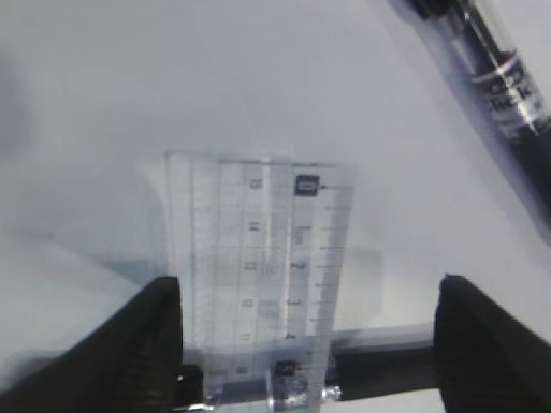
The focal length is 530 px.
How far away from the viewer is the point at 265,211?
5.18 inches

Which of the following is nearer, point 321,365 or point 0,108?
point 0,108

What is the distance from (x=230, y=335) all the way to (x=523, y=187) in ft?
0.28

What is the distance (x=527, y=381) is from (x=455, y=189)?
65 mm

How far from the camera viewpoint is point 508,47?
11.5cm

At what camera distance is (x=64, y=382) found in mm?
80

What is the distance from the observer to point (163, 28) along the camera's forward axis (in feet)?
0.37

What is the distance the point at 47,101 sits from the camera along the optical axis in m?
0.12

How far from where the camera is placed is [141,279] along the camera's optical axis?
0.443ft

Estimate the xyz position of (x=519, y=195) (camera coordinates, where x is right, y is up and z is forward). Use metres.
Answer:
(0.064, 0.003, 0.137)

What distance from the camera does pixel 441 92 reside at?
0.12m

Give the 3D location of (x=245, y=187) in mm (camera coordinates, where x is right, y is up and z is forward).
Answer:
(-7, 5, 129)

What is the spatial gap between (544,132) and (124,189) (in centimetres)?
9.9

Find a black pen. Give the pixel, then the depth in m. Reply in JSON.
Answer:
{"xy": [386, 373], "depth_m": 0.144}

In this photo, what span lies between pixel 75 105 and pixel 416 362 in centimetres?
10.7

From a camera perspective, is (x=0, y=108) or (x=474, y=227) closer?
(x=0, y=108)

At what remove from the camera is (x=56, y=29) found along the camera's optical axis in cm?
11.2

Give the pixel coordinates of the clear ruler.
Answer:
[262,259]

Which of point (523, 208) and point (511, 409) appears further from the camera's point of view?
point (523, 208)
